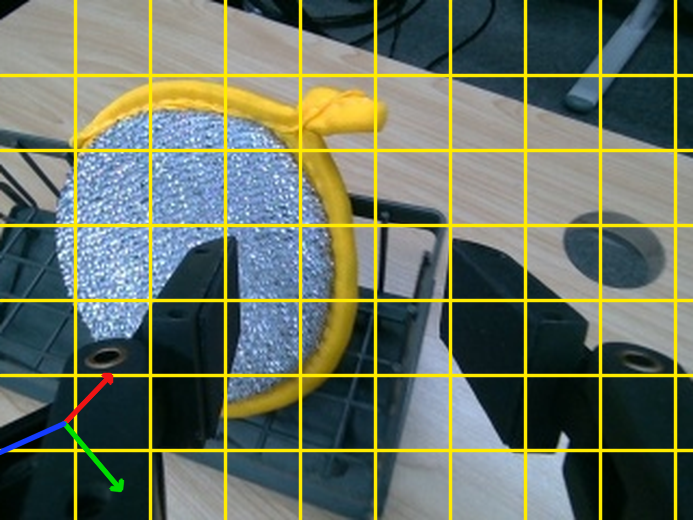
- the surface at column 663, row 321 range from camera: 24.6 centimetres
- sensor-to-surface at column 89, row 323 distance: 16.2 centimetres
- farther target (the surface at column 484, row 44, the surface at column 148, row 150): the surface at column 484, row 44
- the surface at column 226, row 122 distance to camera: 13.8 centimetres
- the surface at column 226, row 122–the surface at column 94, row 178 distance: 5.3 centimetres
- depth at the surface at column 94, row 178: 15.2 centimetres
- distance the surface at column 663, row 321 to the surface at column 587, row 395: 21.2 centimetres
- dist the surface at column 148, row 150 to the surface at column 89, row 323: 6.7 centimetres
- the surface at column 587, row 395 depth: 7.2 centimetres
